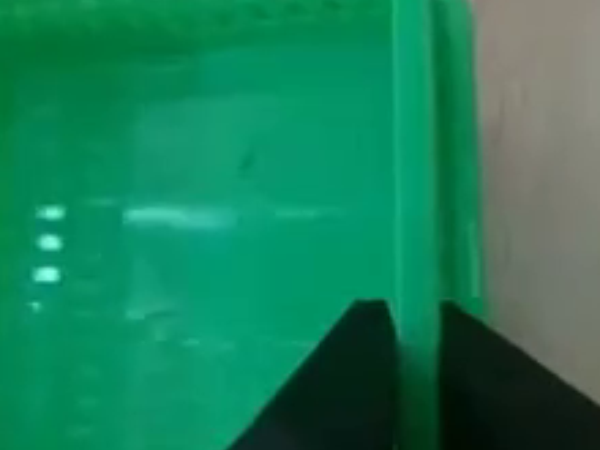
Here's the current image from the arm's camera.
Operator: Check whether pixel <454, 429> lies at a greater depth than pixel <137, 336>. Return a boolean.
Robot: false
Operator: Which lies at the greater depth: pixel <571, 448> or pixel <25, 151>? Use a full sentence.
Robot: Given pixel <571, 448> and pixel <25, 151>, the farther one from the lens is pixel <25, 151>.
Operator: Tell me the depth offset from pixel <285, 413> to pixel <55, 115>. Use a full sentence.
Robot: Compared with pixel <285, 413>, pixel <55, 115> is farther from the lens by 98 millimetres.
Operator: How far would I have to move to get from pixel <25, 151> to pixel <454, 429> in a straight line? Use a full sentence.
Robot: The segment joining pixel <25, 151> and pixel <454, 429> has a length of 119 millimetres.
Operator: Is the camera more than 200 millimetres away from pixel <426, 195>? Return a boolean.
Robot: false
